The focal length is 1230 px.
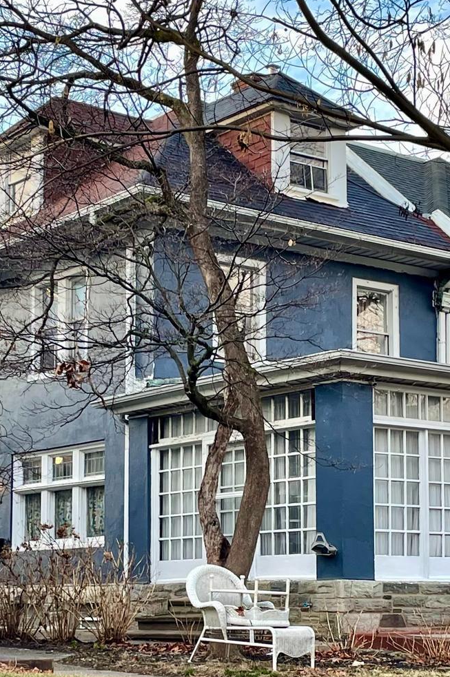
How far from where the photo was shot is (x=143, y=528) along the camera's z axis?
57.5 feet

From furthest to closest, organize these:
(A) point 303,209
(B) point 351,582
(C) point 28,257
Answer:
(A) point 303,209 > (B) point 351,582 > (C) point 28,257

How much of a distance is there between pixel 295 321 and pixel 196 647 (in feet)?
25.9

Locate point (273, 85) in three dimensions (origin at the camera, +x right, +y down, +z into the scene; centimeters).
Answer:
(66, -344, 1694)

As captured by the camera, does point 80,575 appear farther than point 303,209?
No

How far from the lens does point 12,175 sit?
1700 cm

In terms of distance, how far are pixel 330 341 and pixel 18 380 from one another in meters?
5.20

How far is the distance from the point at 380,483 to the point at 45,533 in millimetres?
6492

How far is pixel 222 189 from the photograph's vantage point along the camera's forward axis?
58.4 feet

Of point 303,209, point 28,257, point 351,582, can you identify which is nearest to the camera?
point 28,257

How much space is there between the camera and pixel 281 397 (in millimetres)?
15769

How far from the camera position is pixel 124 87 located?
900 cm

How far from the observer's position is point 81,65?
998cm

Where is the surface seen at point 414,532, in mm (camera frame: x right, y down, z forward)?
(2399, 2459, 15532)

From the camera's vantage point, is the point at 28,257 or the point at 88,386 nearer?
the point at 28,257

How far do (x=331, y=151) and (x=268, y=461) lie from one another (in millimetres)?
8876

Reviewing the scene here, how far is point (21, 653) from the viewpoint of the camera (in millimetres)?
13027

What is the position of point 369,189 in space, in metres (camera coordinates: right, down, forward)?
(2.48, -2.57, 21.41)

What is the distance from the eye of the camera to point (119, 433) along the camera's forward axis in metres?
18.4

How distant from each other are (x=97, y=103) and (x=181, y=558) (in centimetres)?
853

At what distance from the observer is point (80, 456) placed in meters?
19.5

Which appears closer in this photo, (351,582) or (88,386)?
(351,582)

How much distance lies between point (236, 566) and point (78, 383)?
242cm
